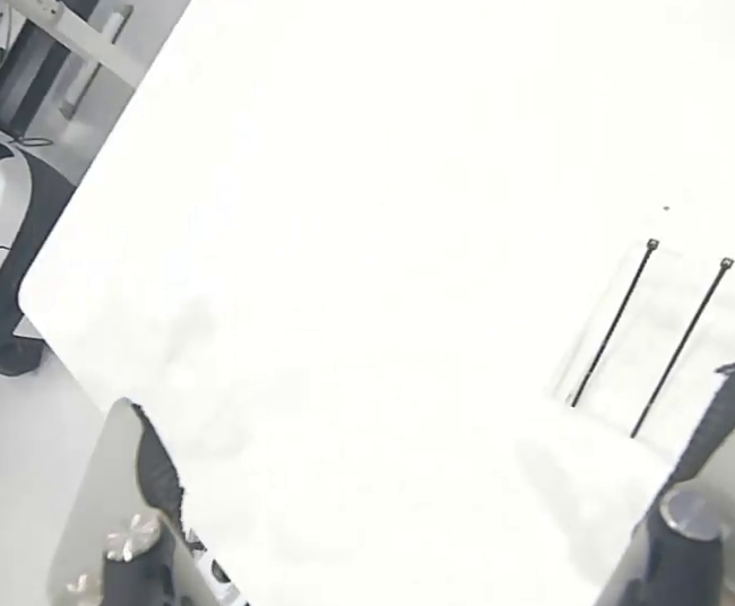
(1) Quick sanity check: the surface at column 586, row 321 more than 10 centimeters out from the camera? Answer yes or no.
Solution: Yes
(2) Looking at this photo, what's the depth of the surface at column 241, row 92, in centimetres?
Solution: 53.2
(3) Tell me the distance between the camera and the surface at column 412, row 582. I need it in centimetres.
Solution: 28.5
